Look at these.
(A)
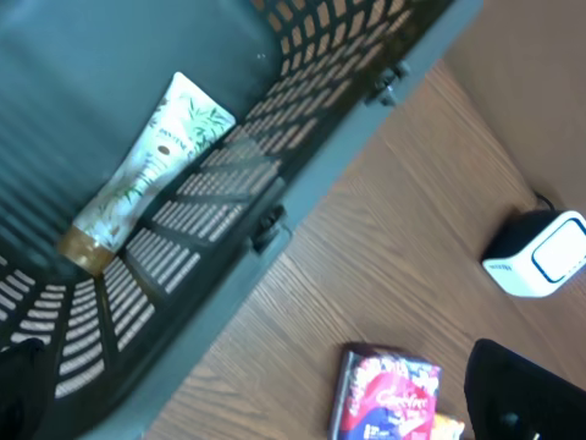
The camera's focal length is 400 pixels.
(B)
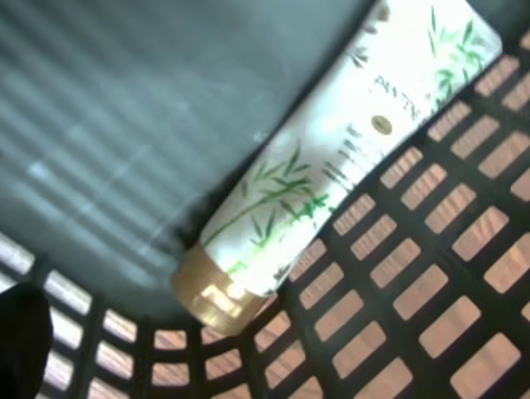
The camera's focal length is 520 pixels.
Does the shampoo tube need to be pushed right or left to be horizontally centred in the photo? Left.
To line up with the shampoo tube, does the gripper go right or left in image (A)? Left.
